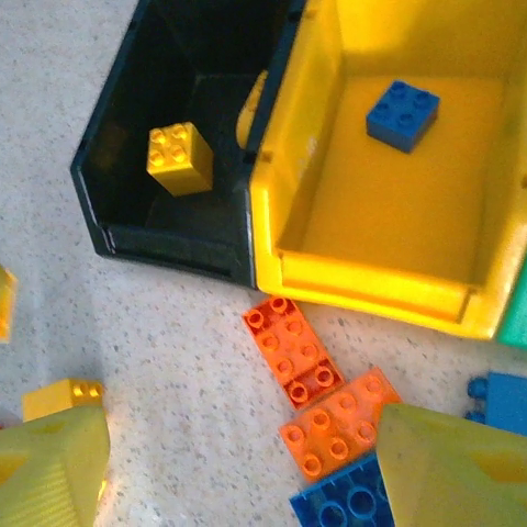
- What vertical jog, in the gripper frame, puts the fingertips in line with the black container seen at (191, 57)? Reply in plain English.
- Move the gripper 7.2 centimetres up.
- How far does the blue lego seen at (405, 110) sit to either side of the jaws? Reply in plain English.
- Best guess: 10.0 centimetres right.
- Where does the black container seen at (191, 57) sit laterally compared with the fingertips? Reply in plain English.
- 3.7 centimetres left, approximately.
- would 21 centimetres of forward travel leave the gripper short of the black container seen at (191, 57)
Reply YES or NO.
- YES.
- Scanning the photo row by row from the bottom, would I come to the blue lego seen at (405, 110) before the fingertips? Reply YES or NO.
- NO.
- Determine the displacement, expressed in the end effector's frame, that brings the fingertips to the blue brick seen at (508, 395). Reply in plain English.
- Move 12.0 centimetres right, 6.3 centimetres down and 7.7 centimetres forward.
